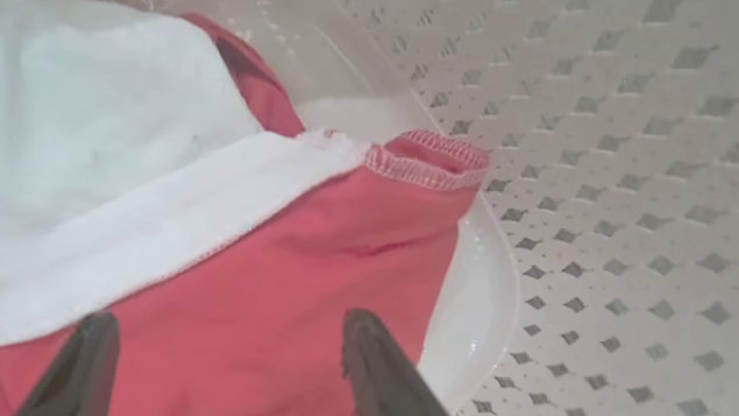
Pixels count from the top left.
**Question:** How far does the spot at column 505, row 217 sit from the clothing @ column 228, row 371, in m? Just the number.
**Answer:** 0.105

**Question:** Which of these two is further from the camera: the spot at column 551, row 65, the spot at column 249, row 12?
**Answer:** spot at column 249, row 12

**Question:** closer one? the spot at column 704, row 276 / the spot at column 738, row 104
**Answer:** spot at column 738, row 104

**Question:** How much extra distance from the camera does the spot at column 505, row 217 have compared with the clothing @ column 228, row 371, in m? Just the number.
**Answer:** 0.028

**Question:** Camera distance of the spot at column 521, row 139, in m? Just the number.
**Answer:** 0.179

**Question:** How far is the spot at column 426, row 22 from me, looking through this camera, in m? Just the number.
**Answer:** 0.173

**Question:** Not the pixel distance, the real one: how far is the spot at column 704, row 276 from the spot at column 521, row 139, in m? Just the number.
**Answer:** 0.058

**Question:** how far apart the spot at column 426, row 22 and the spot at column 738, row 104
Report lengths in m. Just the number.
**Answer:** 0.078

